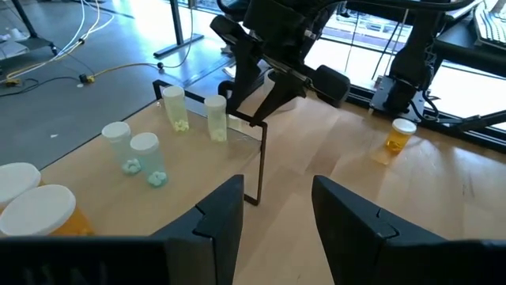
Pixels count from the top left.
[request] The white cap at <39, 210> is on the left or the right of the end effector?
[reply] left
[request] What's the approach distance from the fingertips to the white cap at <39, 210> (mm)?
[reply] ~66 millimeters
